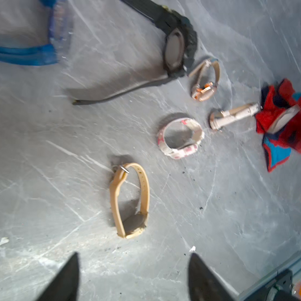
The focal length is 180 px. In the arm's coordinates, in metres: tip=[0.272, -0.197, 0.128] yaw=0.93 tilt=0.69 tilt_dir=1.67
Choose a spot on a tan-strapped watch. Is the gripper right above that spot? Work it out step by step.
Tan-strapped watch: pixel (130, 200)
Going straight down, the gripper lands at: (80, 208)
Error right in the image ≈ 0.062 m
Error up in the image ≈ 0.001 m
Image right, in the arm's axes = (cos(yaw), sin(yaw)) = (cos(0.93), sin(0.93)) = (0.598, 0.802)
Image up, in the arm's axes = (-sin(yaw), cos(yaw)) = (-0.802, 0.598)
Move = error right * image right + error up * image up = 0.062 * (0.598, 0.802) + 0.001 * (-0.802, 0.598) = (0.036, 0.050) m
New position = tip + move = (0.272, -0.197) + (0.036, 0.050) = (0.308, -0.147) m
Distance to move = sqrt(0.036^2 + 0.050^2) = 0.062 m
Lined up (within 0.02 m)? 0.062 >= 0.02, so no
